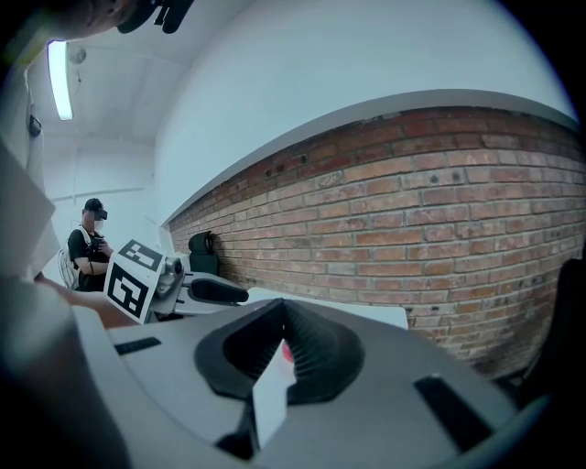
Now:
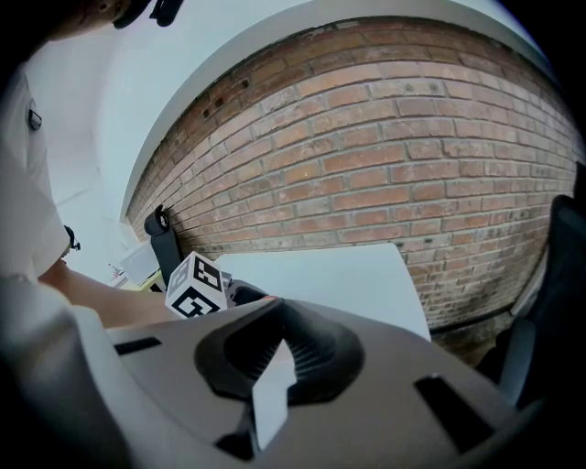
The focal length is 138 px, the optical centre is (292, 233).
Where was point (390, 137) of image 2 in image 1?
[411, 223]
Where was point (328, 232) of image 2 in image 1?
[350, 290]
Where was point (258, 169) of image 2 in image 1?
[303, 230]
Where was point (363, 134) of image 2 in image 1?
[389, 219]
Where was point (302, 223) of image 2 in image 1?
[330, 279]
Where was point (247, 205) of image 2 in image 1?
[287, 254]
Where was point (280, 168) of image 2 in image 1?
[321, 233]
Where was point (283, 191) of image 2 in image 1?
[319, 252]
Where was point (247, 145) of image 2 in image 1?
[298, 209]
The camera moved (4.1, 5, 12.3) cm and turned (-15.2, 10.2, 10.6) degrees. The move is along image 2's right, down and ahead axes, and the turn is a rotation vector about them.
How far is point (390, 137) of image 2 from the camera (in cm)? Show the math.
Same point in image 1: (411, 223)
Lens distortion: too large to triangulate
Depth by eye ~ 26.8 cm
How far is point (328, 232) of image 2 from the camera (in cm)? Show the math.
Same point in image 1: (350, 290)
Lens distortion: small
Corrected for the turn = (350, 290) rotated by (15.2, -10.2, -10.6) degrees = (325, 241)
Parallax in y = 241 - 232 = 9 px, too small to triangulate
Depth by eye ~ 45.1 cm
